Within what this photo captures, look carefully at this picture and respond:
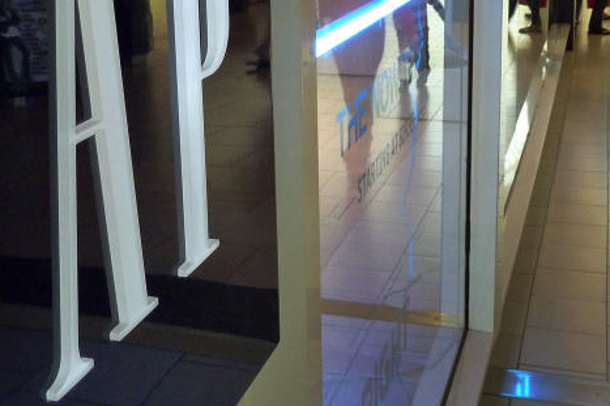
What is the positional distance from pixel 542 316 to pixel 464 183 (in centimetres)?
75

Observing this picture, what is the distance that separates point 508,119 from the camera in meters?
4.73

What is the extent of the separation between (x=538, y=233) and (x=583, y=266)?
0.44 metres

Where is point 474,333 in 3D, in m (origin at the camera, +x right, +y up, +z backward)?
(0.56, -0.43, -3.33)

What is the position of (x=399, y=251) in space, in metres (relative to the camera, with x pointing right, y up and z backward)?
(0.22, -0.11, -2.32)

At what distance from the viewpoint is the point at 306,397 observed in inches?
52.0

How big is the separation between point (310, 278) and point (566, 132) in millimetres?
5315

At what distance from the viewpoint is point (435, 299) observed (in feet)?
9.37

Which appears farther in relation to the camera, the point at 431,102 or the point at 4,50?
the point at 431,102

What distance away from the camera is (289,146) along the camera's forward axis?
3.85 feet

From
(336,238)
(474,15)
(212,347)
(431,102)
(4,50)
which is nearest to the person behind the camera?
(4,50)

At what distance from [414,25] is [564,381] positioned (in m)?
1.41

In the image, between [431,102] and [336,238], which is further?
[431,102]

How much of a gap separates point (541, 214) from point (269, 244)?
387 cm

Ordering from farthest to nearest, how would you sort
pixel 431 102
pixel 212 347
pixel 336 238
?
pixel 431 102, pixel 336 238, pixel 212 347

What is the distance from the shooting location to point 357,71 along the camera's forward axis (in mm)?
1886

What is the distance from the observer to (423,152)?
8.47 feet

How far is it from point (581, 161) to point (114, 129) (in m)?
5.19

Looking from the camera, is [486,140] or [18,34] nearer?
[18,34]

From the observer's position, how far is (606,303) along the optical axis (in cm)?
379

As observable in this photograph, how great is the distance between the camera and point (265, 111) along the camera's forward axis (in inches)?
43.0

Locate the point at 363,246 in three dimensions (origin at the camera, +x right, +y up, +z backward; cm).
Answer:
(12, -8, -200)

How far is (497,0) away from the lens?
3121mm
